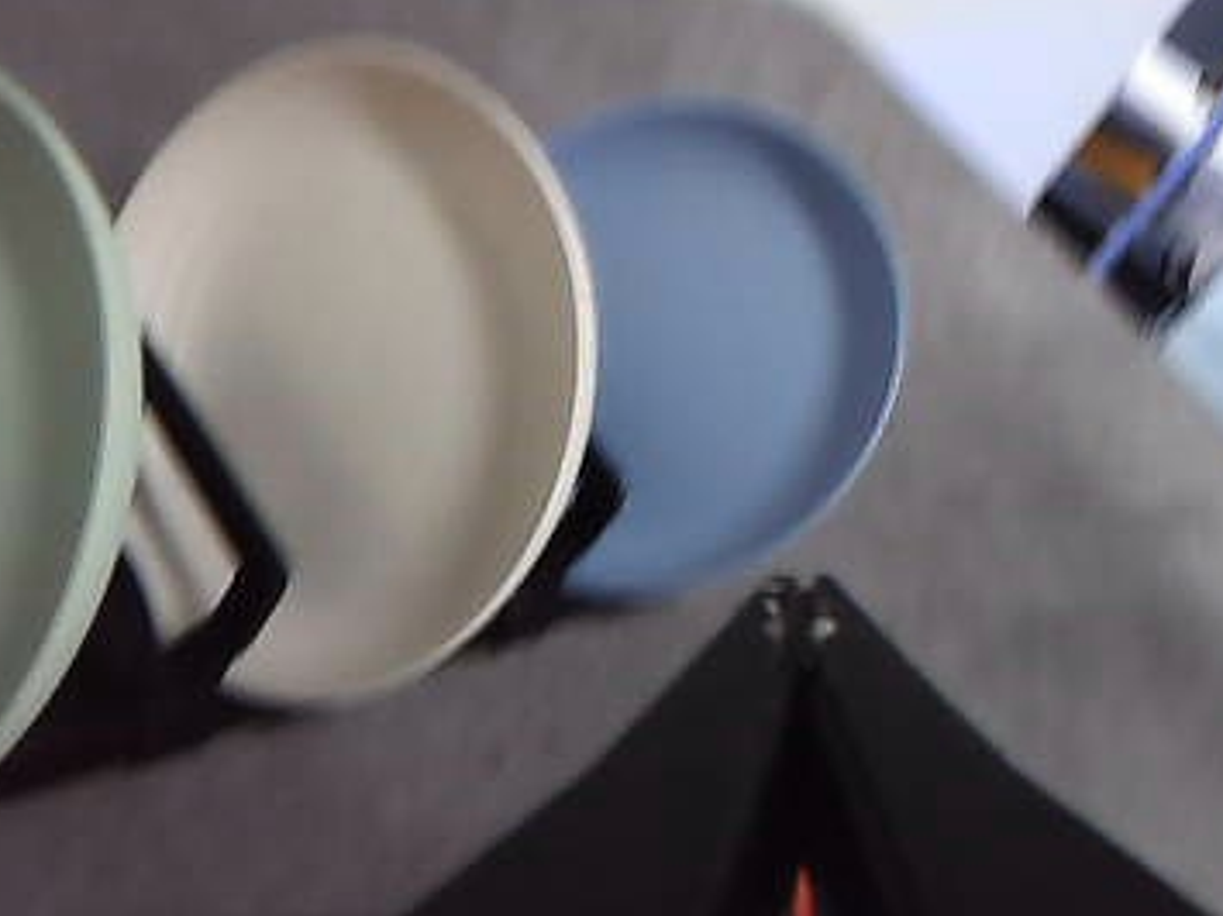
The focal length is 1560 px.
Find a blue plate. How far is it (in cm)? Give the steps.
Location: (738, 242)
Edges: (725, 100), (744, 568)
Size in pixels = sqrt((744 - 725)^2 + (568 - 100)^2) = 468 px
Actual size: about 18.0 cm
Depth = focal length * actual size / size in pixels = 1560 * 18.0 / 468 = 60.0 cm
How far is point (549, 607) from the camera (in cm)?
58.2
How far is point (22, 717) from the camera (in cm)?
33.9
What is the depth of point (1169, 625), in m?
0.812
